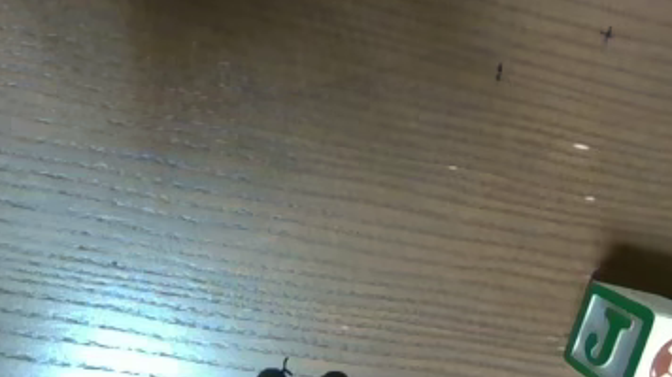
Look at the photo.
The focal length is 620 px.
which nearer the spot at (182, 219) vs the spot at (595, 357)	The spot at (182, 219)
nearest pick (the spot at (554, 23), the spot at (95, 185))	The spot at (95, 185)
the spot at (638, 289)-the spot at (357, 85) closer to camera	The spot at (357, 85)
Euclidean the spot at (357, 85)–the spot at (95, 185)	7.7 centimetres
